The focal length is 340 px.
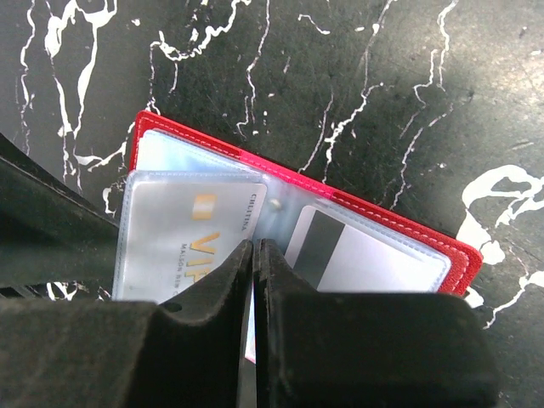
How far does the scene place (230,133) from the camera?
0.480ft

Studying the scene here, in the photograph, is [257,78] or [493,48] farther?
[257,78]

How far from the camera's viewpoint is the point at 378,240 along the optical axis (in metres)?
0.12

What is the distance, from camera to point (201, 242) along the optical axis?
13.3 centimetres

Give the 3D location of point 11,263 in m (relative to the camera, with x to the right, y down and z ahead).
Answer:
(-0.097, 0.021, 0.123)

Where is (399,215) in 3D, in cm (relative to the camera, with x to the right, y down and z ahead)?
(4.8, 0.3, 12.7)

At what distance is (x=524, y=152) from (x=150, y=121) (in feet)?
0.50

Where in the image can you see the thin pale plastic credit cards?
(189, 246)

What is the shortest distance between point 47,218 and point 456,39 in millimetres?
151

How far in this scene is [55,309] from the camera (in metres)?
0.03

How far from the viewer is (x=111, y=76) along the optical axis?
164 mm

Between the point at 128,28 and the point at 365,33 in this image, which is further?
the point at 128,28

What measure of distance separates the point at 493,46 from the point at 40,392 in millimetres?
132

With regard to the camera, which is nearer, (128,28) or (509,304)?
(509,304)

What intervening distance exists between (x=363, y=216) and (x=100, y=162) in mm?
144

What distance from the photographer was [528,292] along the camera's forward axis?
4.59 inches

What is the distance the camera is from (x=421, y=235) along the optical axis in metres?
0.12

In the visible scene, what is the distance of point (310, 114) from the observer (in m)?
0.13
